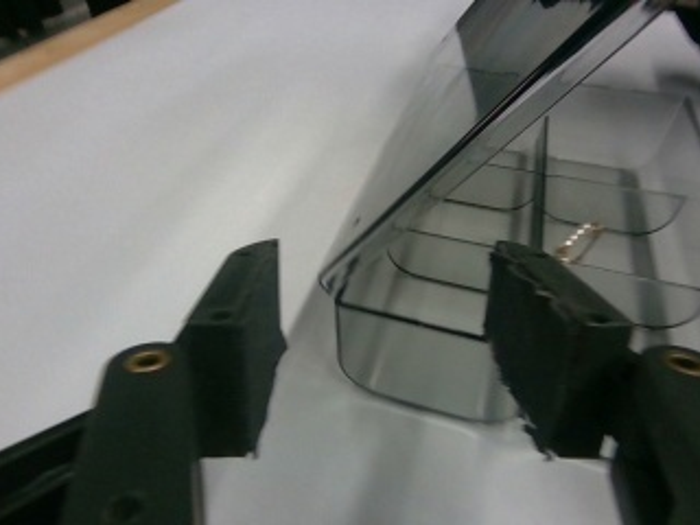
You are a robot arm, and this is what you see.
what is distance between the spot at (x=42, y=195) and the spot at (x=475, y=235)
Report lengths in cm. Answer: 22.5 cm.
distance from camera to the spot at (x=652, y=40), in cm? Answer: 41.7 cm.
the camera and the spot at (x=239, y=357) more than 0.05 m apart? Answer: Yes.
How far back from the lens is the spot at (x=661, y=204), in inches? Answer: 8.5 in.
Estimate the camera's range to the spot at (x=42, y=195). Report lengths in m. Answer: 0.248 m.
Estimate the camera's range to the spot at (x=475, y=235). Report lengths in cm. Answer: 22.7 cm.
